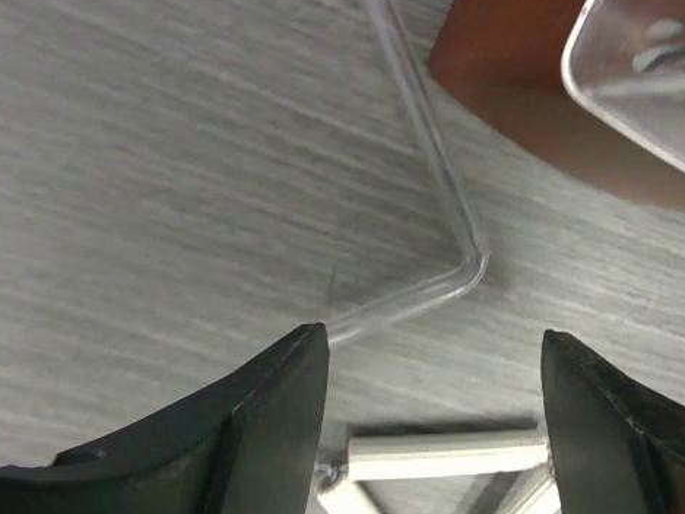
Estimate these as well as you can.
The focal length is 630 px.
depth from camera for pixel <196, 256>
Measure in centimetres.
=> 15.7 centimetres.
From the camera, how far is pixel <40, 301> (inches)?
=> 6.3 inches.
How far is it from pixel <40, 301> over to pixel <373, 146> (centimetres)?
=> 8.7 centimetres.
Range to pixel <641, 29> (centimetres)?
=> 7.4 centimetres.
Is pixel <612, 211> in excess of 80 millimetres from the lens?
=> Yes.
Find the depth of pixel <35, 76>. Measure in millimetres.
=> 144 millimetres.
